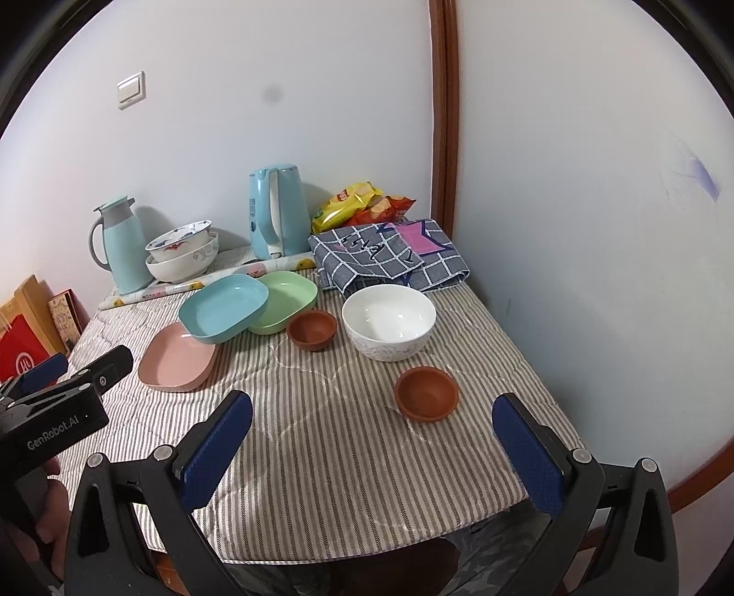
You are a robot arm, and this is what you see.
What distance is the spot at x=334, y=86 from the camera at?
Roughly 0.523 m from the viewpoint.
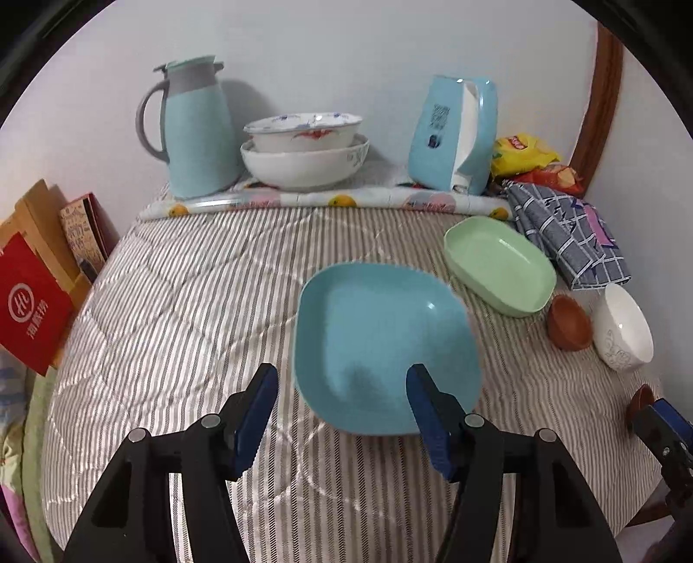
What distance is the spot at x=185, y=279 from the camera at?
Roughly 0.271 m from the viewpoint.
